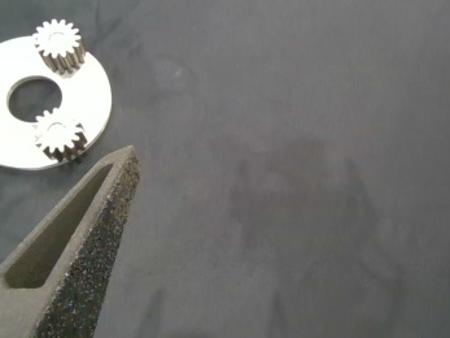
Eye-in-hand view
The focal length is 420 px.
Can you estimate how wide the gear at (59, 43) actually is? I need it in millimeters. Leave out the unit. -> 38
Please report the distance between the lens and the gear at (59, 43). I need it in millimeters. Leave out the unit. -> 386
